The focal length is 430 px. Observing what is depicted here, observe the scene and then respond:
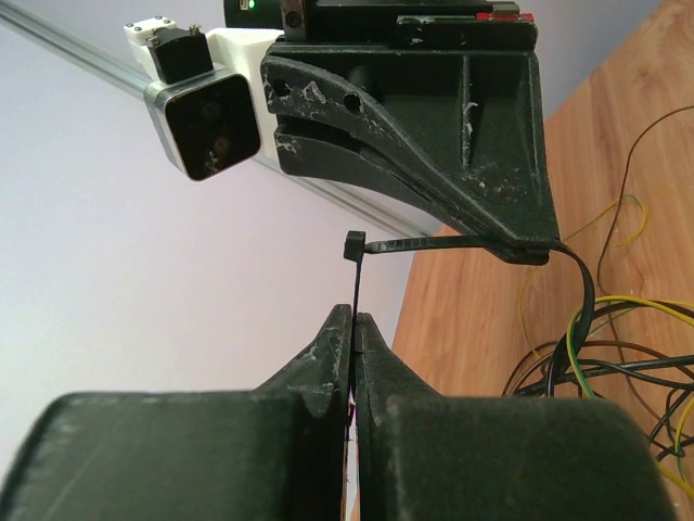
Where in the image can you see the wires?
(607, 344)

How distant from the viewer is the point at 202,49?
180 millimetres

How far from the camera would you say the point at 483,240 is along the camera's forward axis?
0.128 meters

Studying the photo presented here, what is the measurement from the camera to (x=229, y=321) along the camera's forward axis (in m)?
0.675

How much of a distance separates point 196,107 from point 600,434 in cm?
19.3

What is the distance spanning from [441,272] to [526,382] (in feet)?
1.087

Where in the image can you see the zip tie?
(412,245)

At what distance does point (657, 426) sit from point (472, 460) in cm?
29.4

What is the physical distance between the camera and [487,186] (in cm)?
12.8

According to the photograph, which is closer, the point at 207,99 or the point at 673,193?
the point at 207,99

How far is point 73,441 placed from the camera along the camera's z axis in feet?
0.103

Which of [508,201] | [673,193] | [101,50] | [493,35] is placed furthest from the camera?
[101,50]

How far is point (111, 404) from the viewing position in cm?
3.3

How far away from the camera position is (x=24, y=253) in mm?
607

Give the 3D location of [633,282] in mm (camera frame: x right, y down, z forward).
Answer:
(215, 14, 322)

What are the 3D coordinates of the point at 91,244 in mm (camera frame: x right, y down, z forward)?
(-407, -31, 651)

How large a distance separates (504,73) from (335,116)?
0.063m

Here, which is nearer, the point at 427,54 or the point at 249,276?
the point at 427,54

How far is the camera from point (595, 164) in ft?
1.448
